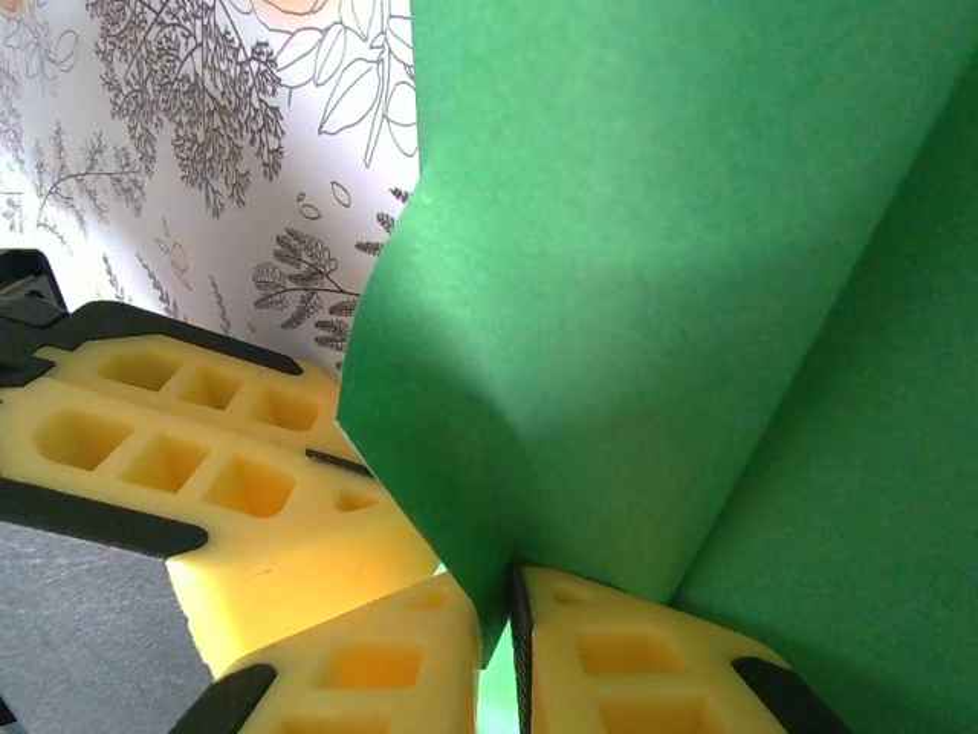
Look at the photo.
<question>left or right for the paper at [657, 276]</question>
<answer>Confirmed: right.</answer>
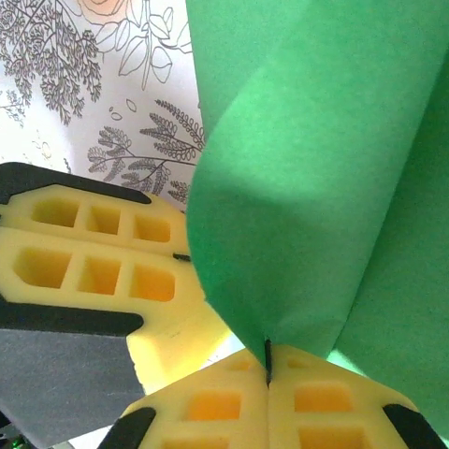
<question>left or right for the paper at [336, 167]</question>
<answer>Confirmed: right.</answer>
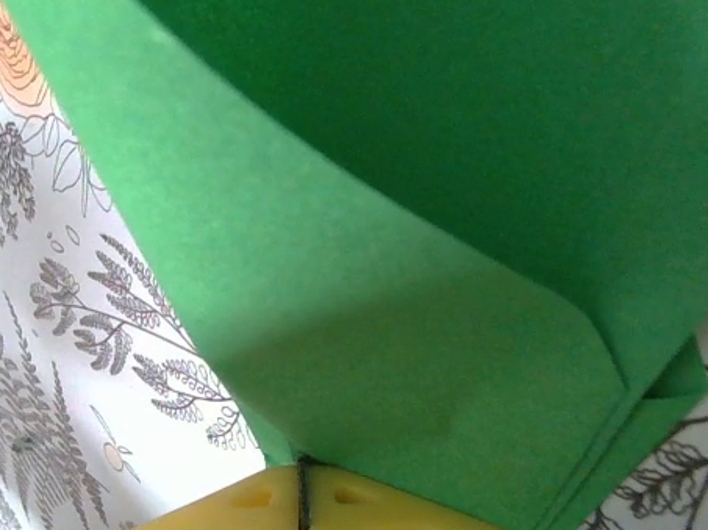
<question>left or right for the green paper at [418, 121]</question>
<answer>Confirmed: right.</answer>
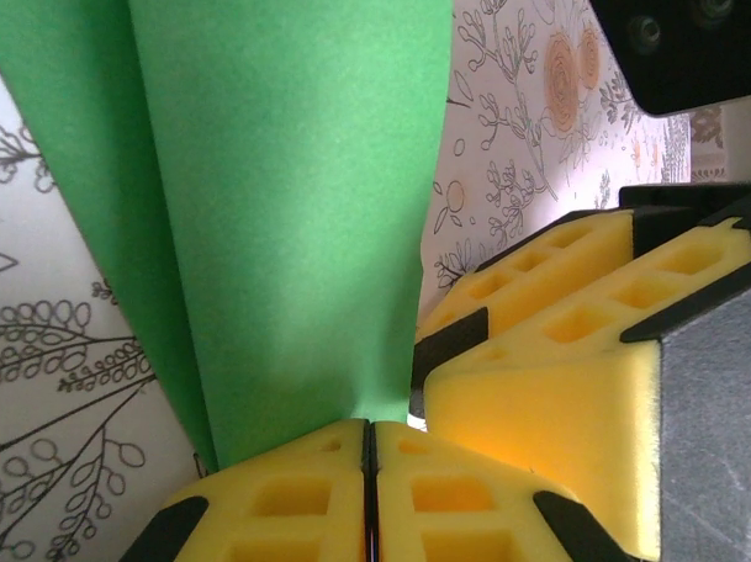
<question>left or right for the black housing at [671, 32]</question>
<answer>Confirmed: right.</answer>
